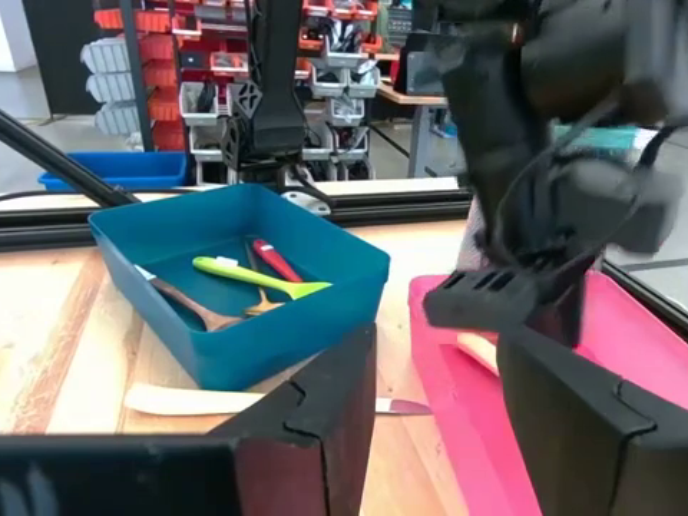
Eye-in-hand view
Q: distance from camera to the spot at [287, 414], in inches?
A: 2.5 in
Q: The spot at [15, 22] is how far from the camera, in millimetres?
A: 3413 mm
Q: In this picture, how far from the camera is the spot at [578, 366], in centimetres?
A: 7.5 cm
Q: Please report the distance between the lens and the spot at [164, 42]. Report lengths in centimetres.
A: 202.6 cm
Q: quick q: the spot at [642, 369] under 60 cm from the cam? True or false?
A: true
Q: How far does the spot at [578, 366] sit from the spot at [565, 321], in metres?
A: 0.249 m
